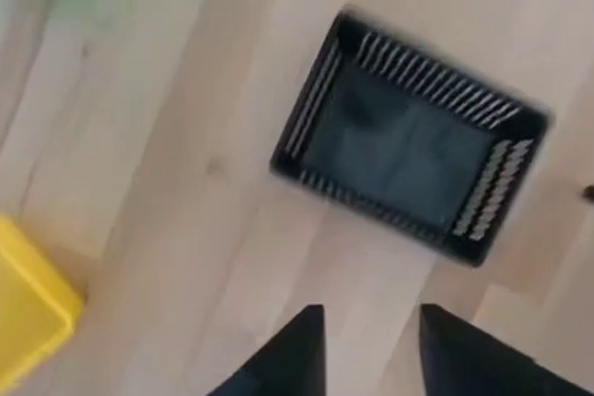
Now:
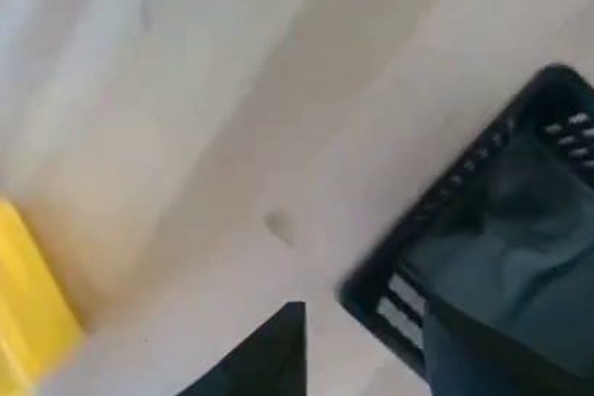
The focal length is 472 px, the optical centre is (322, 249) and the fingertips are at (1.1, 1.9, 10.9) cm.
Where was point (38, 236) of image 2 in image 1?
[30, 238]
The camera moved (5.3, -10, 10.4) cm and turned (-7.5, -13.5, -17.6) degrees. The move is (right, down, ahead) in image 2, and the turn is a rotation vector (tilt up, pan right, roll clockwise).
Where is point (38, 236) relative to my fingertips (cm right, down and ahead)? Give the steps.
Same point in image 1: (30, 238)
Lens distortion: small
Without the rotation = (30, 238) rotated by (7.5, 13.5, 17.6) degrees = (185, 116)
Disparity in x = 185 - 38 = 147 px
Pixels from centre = 185 - 322 = -137 px
Depth = (focal length * move right - pixels from centre * move ahead) / disparity = (472 * 5.3 - (-137) * 10.4) / 147 = (2501.6 - (-1424.8)) / 147 = 3926.4 / 147 = 26.7 cm
Right of the camera ≈ -16.3 cm
Down from the camera ≈ -0.8 cm
From the fingertips = (right, down, depth) - fingertips = (-16.3, -0.8, 26.7) - (1.1, 1.9, 10.9) = (-17.4, -2.7, 15.8) cm
Between the fingers? no
